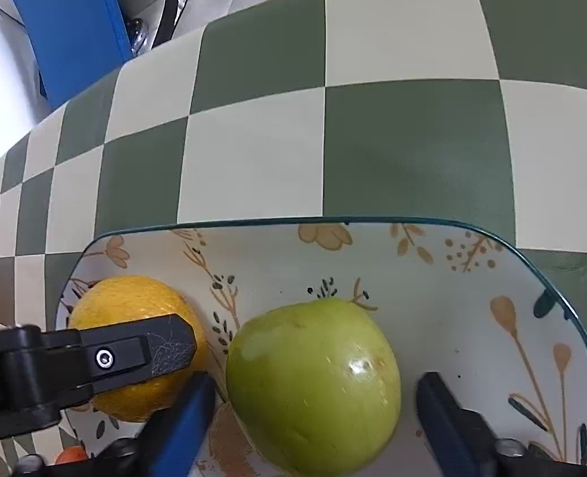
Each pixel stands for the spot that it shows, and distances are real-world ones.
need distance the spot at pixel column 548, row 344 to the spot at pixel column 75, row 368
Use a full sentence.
distance from the spot at pixel column 548, row 344 to the spot at pixel column 75, row 368 is roughly 0.134 meters
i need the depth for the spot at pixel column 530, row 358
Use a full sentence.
From where the picture was taken, the spot at pixel column 530, row 358 is about 0.092 meters away.
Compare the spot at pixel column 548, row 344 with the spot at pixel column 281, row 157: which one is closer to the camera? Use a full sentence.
The nearer to the camera, of the spot at pixel column 548, row 344 and the spot at pixel column 281, row 157, is the spot at pixel column 548, row 344.
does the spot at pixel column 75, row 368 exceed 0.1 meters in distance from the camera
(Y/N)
N
